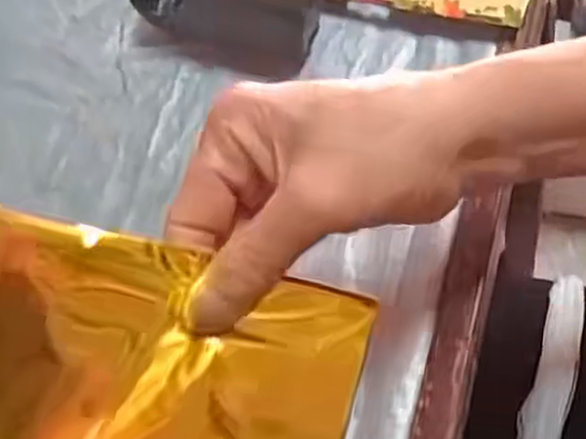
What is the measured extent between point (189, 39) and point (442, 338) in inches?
9.70

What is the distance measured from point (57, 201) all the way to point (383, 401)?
0.740 feet

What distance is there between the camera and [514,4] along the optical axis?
0.44m

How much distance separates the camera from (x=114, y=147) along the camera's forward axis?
0.50 metres

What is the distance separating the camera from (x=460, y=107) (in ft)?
0.94

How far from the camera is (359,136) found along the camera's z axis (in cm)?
28.3

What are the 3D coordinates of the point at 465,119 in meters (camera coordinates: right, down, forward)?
(0.064, -0.037, 0.288)

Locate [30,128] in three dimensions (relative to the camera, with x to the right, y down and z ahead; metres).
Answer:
(-0.148, -0.055, 0.517)

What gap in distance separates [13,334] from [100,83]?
0.879 feet

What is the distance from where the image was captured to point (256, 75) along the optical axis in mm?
498

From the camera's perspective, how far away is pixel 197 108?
0.49 meters

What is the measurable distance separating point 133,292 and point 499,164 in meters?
0.14

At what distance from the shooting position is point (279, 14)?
0.49 m

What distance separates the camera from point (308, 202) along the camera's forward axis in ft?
0.92

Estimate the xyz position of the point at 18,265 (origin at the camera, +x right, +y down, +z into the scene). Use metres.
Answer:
(-0.084, 0.014, 0.283)

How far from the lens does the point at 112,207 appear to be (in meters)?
0.49
